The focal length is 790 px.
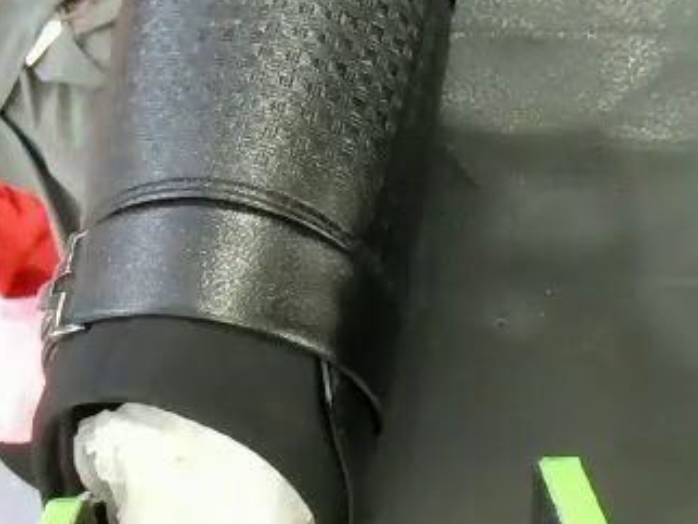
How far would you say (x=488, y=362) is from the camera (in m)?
0.221

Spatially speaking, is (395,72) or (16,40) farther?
(16,40)

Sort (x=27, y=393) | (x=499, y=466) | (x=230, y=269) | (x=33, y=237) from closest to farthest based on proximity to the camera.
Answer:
(x=230, y=269) < (x=499, y=466) < (x=33, y=237) < (x=27, y=393)

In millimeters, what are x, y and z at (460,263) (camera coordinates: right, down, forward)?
(31, 0, 217)

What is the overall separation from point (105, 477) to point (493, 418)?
112mm

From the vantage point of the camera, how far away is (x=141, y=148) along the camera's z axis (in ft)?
0.490

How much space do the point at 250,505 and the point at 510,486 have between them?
9.6 centimetres

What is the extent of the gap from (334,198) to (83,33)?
1.105 feet

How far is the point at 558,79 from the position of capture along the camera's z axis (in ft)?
0.651

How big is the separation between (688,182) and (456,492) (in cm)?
11.3

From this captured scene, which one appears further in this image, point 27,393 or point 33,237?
point 27,393

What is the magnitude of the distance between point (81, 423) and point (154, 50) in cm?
8.0

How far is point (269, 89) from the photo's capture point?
148mm

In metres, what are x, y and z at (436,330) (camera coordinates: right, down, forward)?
(0.025, 0.019, 0.223)

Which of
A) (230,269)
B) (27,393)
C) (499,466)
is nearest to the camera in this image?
(230,269)

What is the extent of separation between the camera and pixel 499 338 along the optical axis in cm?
21.9

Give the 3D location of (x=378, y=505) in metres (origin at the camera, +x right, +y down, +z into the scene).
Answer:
(0.010, 0.076, 0.237)

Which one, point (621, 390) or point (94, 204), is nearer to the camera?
point (94, 204)

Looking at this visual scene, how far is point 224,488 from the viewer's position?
163 mm

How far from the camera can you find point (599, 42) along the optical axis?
0.635 ft

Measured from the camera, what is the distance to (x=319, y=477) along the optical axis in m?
0.134

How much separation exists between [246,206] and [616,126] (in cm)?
10.9

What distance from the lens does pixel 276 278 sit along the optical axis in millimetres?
136
